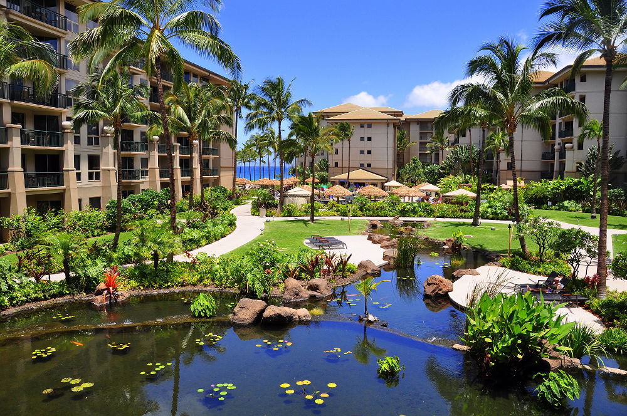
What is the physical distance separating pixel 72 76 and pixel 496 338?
33.0 meters

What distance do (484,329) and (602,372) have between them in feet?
9.49

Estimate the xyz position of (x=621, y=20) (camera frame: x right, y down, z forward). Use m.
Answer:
(9.46, -5.75, 13.11)

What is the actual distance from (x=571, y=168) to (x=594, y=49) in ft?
116

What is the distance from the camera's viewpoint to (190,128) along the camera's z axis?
111 ft

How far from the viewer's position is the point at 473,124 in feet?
94.7

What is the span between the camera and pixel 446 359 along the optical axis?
34.7 feet

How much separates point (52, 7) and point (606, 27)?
3261cm

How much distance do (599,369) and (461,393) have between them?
3.46 metres

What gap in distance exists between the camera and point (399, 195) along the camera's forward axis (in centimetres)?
3750

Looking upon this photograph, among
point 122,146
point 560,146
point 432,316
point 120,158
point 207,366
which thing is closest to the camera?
point 207,366

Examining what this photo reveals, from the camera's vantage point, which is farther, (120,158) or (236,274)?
(120,158)

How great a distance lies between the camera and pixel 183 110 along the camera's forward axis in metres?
32.4

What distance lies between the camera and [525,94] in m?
21.8

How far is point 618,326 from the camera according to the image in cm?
1162

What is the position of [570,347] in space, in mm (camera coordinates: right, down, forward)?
(6047, 3286, 10055)

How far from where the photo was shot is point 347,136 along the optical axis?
6219 cm

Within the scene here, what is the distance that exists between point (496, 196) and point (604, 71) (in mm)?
19113

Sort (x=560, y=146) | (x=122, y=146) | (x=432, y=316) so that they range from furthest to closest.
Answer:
1. (x=560, y=146)
2. (x=122, y=146)
3. (x=432, y=316)

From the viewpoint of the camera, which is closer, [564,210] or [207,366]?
[207,366]

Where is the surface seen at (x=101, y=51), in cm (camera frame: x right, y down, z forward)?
(-955, -706, 1927)

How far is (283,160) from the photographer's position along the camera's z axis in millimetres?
42344

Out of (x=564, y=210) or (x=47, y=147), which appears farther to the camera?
(x=564, y=210)
